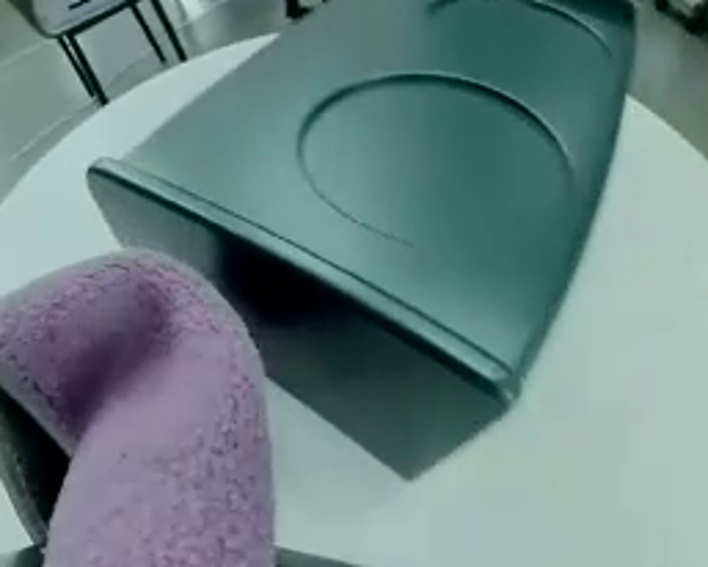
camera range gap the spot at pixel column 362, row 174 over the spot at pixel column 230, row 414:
4.0 centimetres.
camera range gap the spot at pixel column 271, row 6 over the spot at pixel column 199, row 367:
171.7 centimetres.
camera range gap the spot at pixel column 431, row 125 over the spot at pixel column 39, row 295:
6.0 centimetres.
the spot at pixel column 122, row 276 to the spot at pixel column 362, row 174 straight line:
7.0 centimetres.
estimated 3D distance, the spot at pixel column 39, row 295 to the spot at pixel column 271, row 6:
216.2 centimetres.
